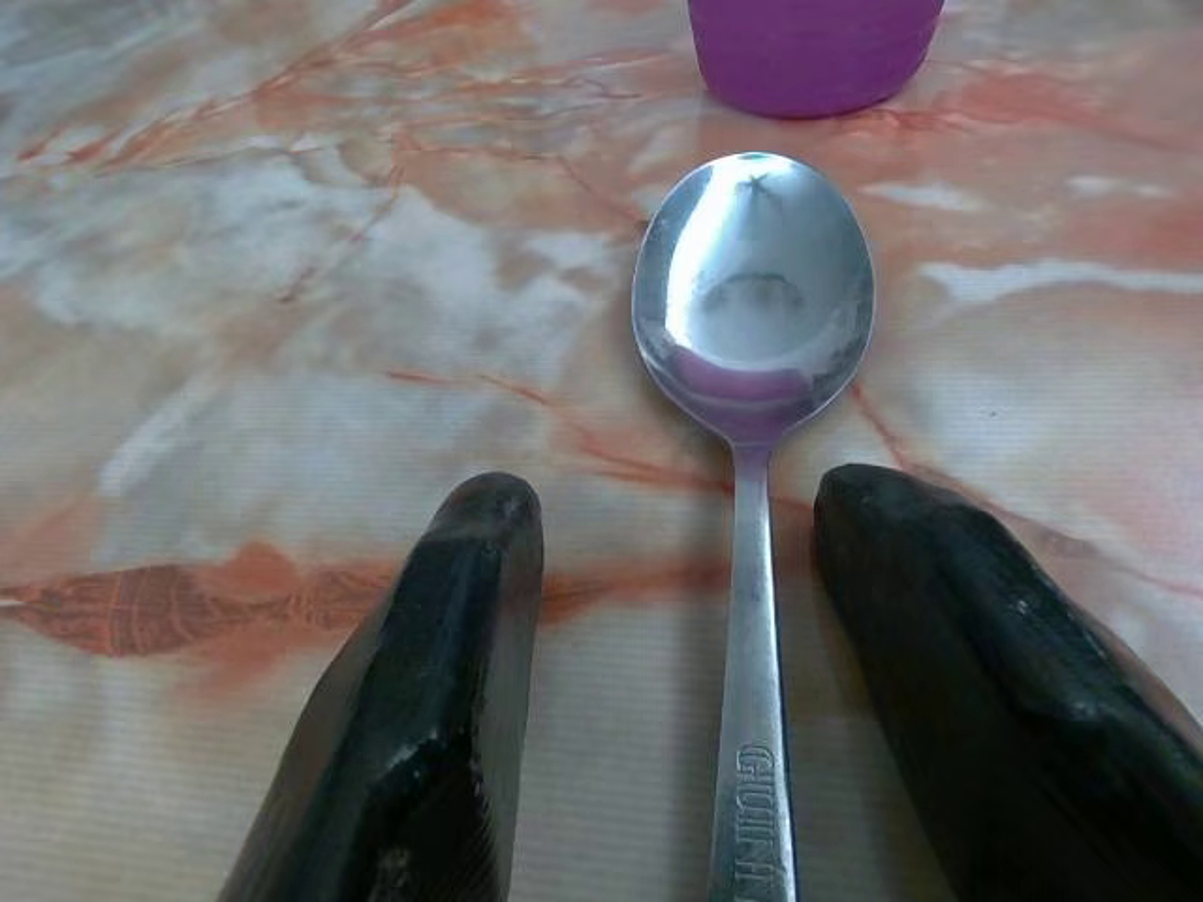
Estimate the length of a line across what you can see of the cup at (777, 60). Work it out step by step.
Physical span ≈ 4.9 cm
Edges: (698, 60), (921, 60)
Span in the image = 921 − 698 = 223 px
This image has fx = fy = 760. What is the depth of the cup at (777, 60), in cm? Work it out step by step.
Depth = focal length × physical span / span in the image = 760 × 4.9 / 223 = 16.7 cm
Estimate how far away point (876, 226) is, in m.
0.137
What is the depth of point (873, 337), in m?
0.125
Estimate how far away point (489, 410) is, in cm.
12.6
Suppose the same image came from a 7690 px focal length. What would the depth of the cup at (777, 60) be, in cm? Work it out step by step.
Depth = focal length × physical span / span in the image = 7690 × 4.9 / 223 = 169.0 cm
